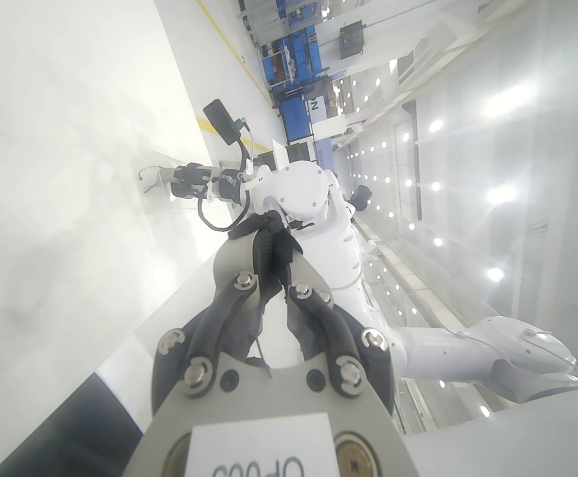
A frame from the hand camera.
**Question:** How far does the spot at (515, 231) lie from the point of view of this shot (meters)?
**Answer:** The camera is separated from the spot at (515, 231) by 3.64 m.

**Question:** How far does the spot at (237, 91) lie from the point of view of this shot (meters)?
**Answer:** The camera is separated from the spot at (237, 91) by 2.96 m.

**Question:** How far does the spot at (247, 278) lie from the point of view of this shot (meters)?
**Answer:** The camera is separated from the spot at (247, 278) by 0.09 m.

